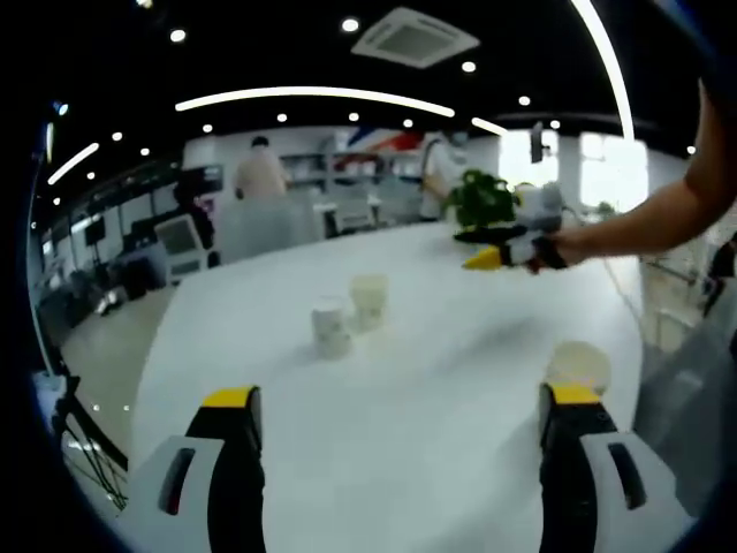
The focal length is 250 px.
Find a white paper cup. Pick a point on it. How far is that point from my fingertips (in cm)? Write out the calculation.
Where the fingertips would meet: pixel (388, 378), depth ≈ 12.4 cm
White paper cup: pixel (331, 334), depth ≈ 34.5 cm
Forward = object depth − fingertip depth = 34.5 − 12.4 = 22.1 cm
Right of the fingertips ≈ -8.8 cm
Down from the fingertips ≈ 2.4 cm
Total distance = √(forward² + right² + down²) = √(22.1² + (-8.8)² + 2.4²) = 23.9 cm
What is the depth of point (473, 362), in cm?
34.2
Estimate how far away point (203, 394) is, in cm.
25.8
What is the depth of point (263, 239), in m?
0.953
